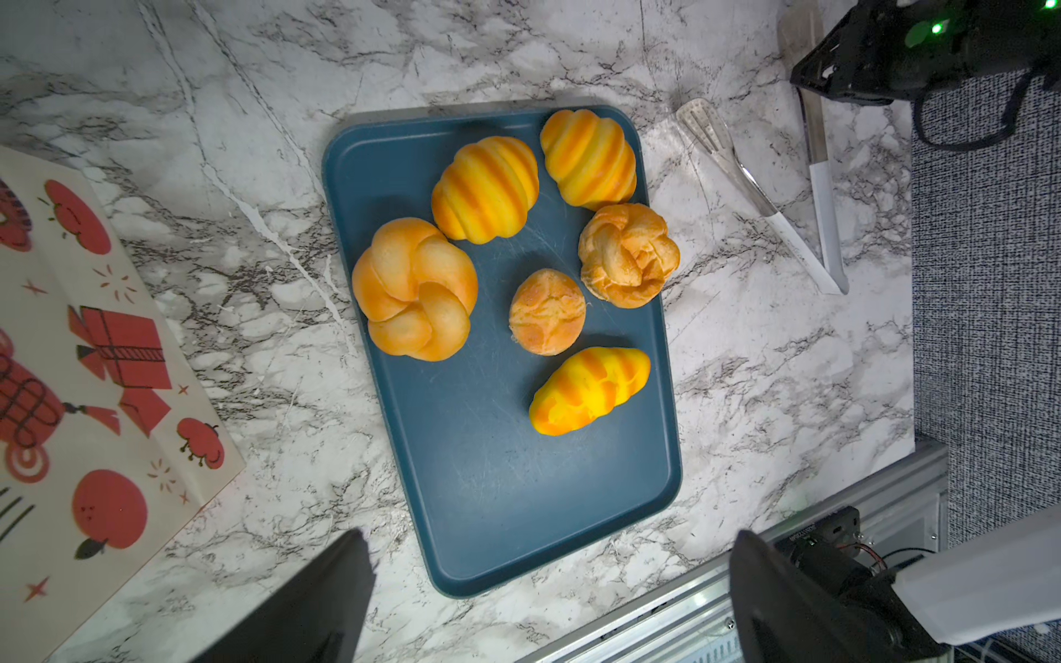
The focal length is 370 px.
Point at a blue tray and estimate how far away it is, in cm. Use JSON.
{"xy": [514, 495], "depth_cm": 34.7}
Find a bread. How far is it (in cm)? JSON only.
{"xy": [414, 277], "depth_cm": 25.2}
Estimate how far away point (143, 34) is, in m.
0.230
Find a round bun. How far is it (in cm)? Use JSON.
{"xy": [628, 252], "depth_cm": 30.3}
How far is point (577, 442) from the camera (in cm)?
36.2
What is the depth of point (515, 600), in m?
0.367
